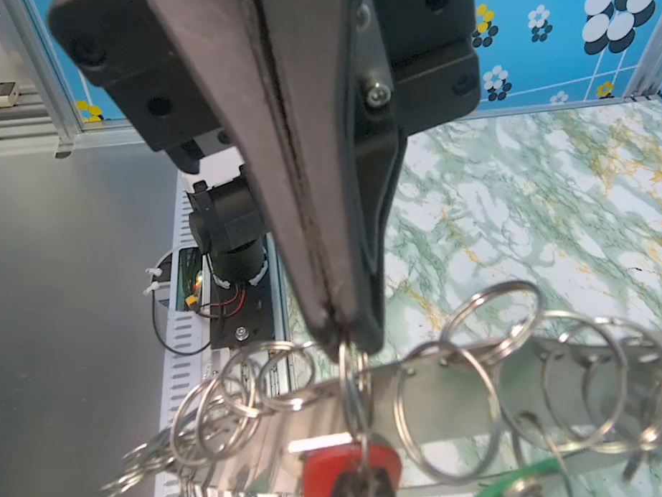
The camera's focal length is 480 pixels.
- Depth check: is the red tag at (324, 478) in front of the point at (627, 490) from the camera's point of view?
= yes
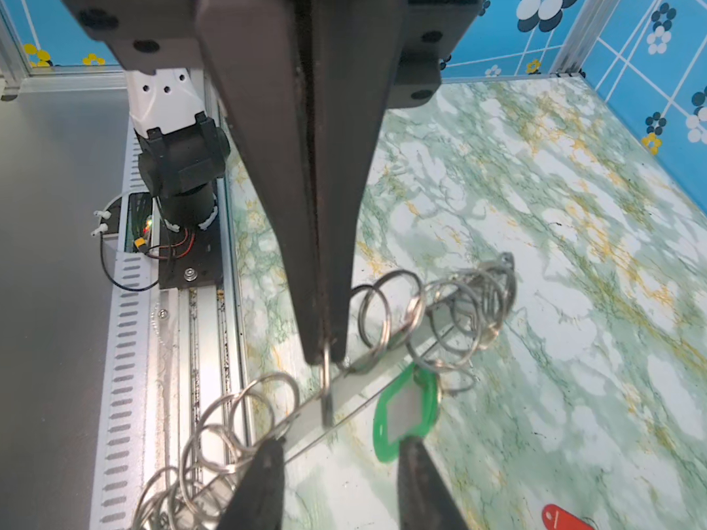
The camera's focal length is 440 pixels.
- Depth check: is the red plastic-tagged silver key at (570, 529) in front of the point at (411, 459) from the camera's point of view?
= no
